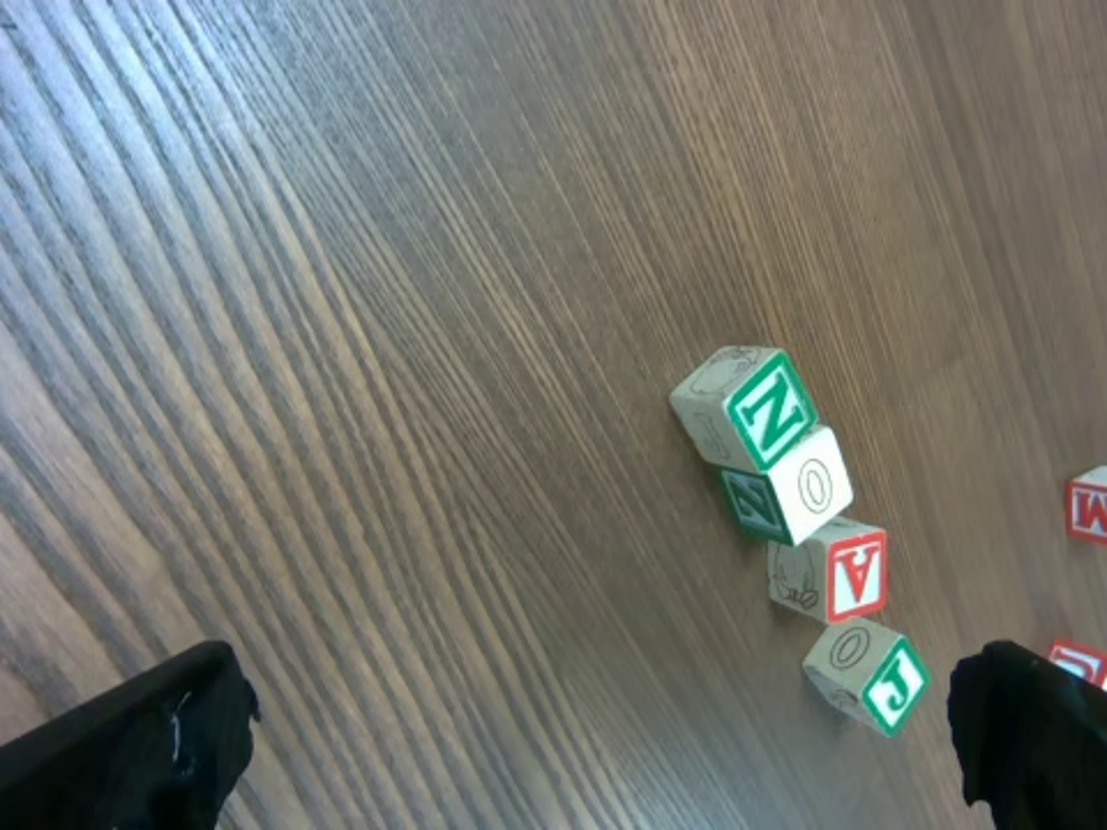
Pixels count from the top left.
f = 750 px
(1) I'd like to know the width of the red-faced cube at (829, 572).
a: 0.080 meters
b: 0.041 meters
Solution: b: 0.041 meters
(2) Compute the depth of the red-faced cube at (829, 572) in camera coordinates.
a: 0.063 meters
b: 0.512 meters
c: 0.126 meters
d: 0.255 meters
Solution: d: 0.255 meters
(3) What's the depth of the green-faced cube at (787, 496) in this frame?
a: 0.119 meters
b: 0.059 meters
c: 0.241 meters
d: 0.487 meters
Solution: c: 0.241 meters
